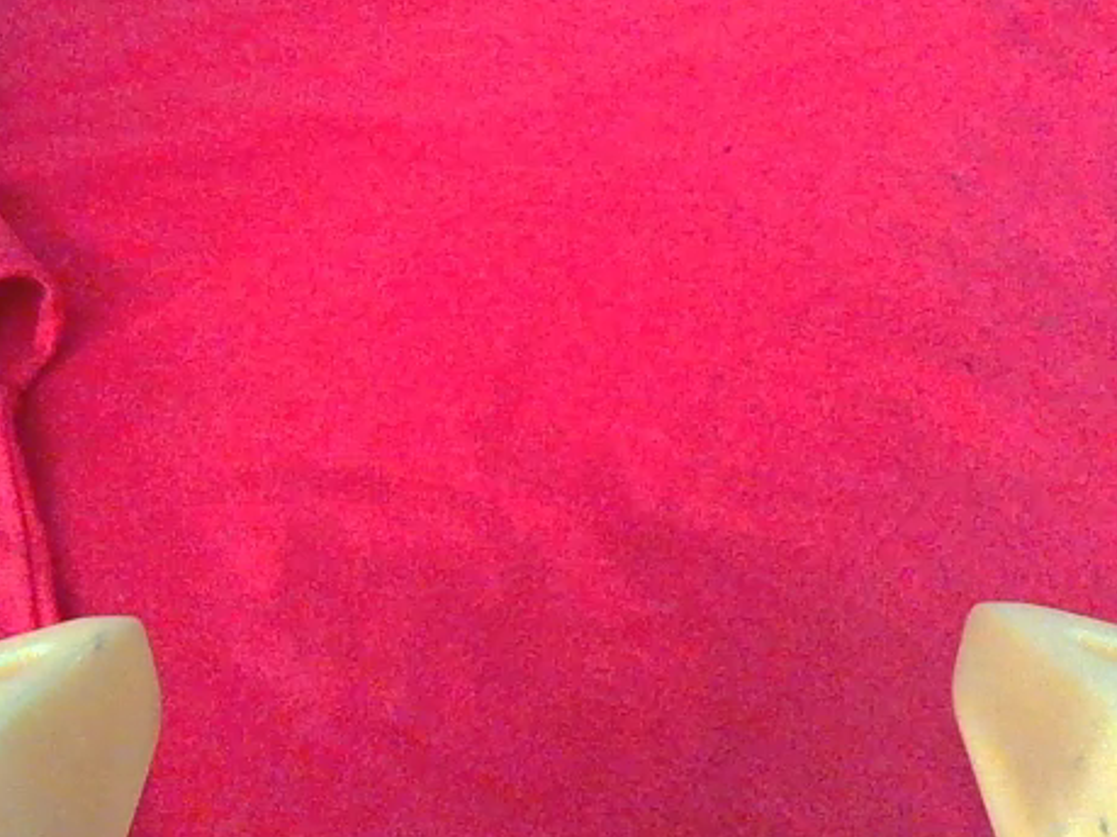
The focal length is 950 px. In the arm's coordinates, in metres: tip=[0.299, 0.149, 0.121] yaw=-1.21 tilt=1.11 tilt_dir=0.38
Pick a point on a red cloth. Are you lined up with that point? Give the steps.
Red cloth: pixel (643, 254)
Going straight down, the gripper lands at: (587, 831)
Error right in the picture ~ 0.020 m
Error up in the picture ~ 0.133 m
Picture right, in the arm's axes = (cos(yaw), sin(yaw)) = (cos(-1.21), sin(-1.21)) = (0.353, -0.936)
Picture up, in the arm's axes = (-sin(yaw), cos(yaw)) = (0.936, 0.353)
Move = error right * picture right + error up * picture up = 0.020 * (0.353, -0.936) + 0.133 * (0.936, 0.353) = (0.132, 0.028) m
Goal = tip + move = (0.299, 0.149) + (0.132, 0.028) = (0.431, 0.177) m
Distance to move = sqrt(0.132**2 + 0.028**2) = 0.135 m
Lined up (within 0.02 m)? 0.135 >= 0.02, so no
